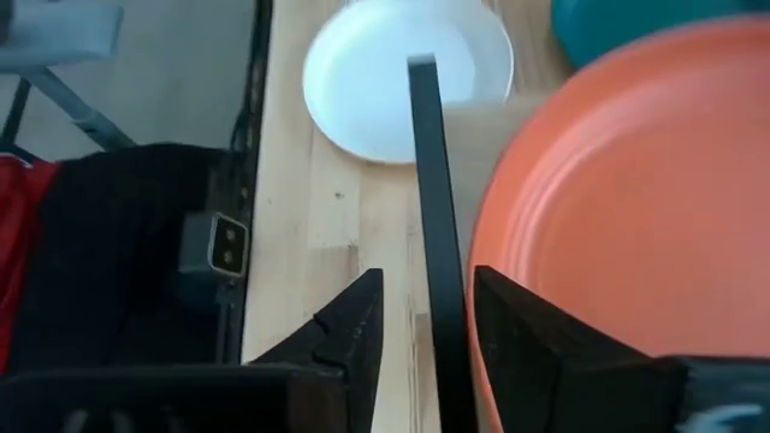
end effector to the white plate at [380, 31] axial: 333 mm
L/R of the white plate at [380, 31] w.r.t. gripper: left
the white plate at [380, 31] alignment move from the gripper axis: left by 24 mm; up by 92 mm
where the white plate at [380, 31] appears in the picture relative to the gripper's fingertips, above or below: above
